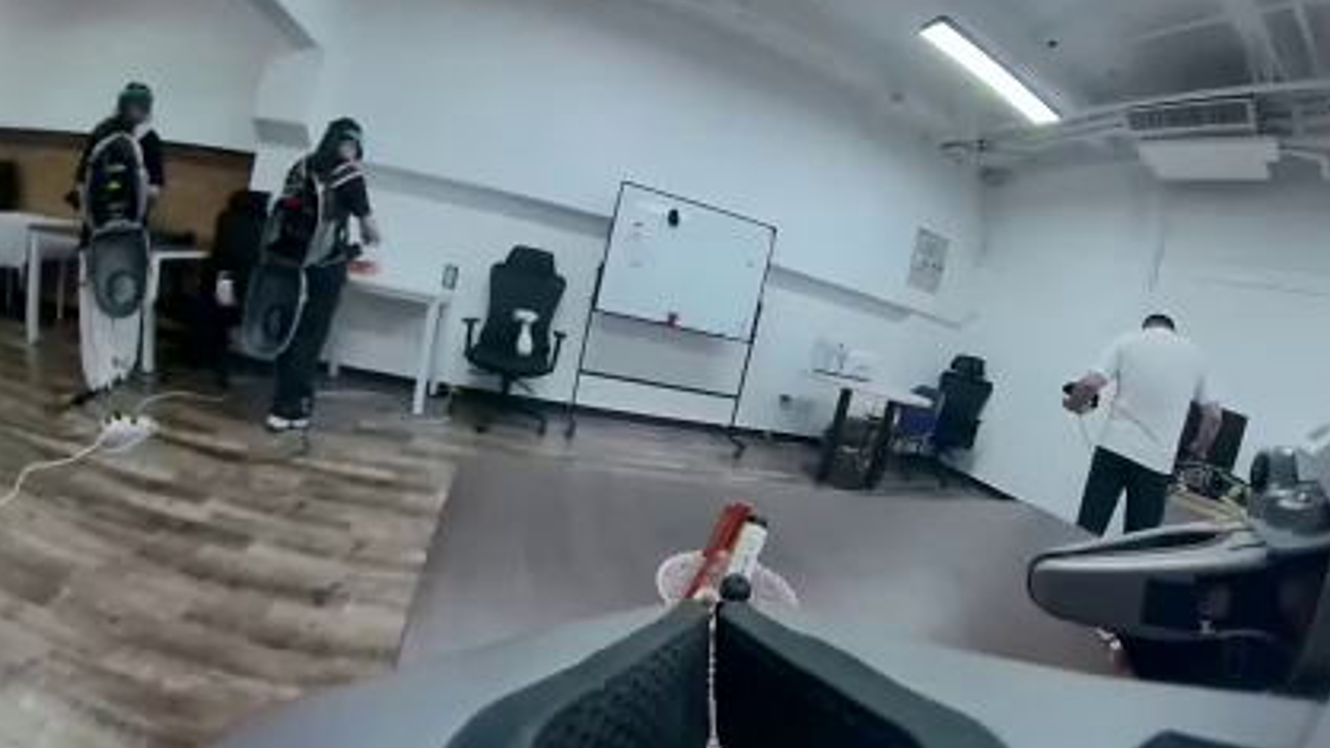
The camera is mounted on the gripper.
Input: will need to grip the whiteboard at (688, 265), how wide is it
(Unit: centimeters) Return JSON.
Output: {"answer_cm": 113}
